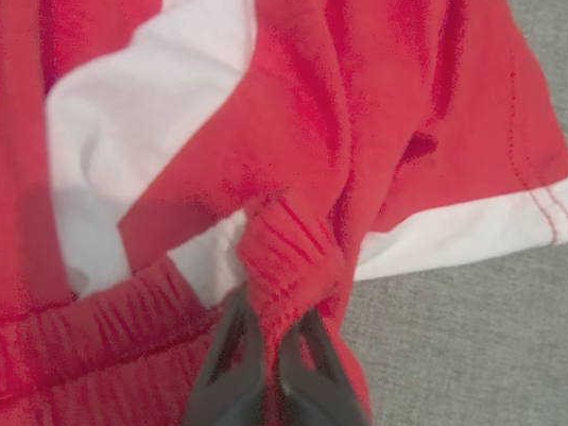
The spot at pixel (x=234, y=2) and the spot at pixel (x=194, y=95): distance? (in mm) 26 millimeters
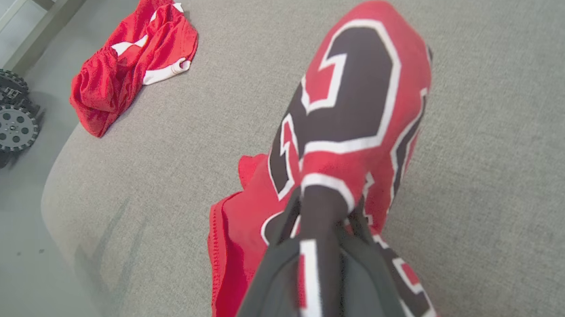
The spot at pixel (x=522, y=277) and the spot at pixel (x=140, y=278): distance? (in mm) 292 millimeters
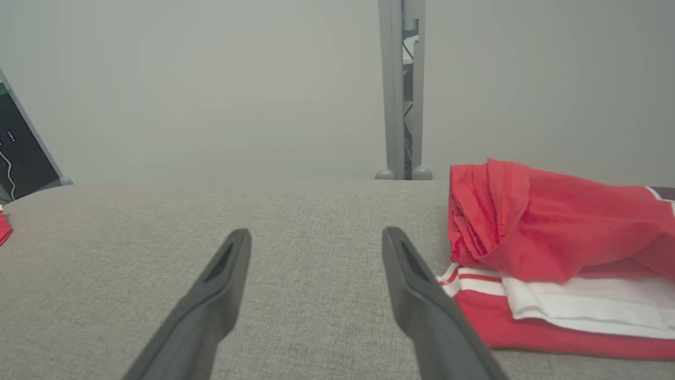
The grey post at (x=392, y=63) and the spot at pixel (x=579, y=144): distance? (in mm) 347 millimeters
